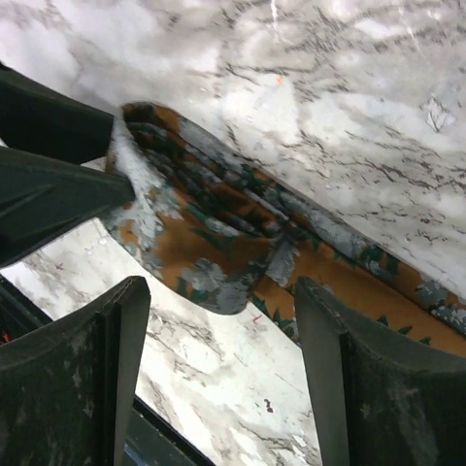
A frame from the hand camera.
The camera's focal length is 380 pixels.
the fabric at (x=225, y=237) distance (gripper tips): 2 cm.
